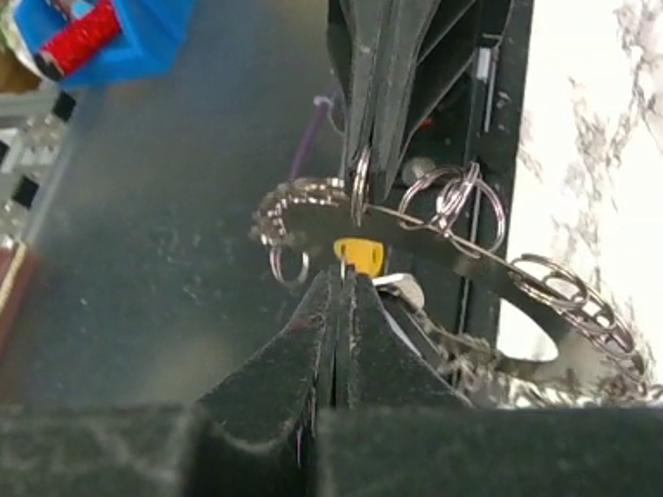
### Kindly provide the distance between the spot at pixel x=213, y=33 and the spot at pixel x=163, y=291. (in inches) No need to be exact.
Somewhere around 12 inches.

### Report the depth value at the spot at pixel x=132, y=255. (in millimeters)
That's 676 millimeters.

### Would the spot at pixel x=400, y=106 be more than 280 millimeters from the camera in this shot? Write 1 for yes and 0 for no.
0

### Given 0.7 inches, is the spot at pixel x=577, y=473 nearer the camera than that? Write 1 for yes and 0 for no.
0

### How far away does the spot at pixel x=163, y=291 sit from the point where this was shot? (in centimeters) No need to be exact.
Somewhere near 64 centimeters.

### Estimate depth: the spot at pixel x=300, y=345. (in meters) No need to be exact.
I'd estimate 0.10 meters.

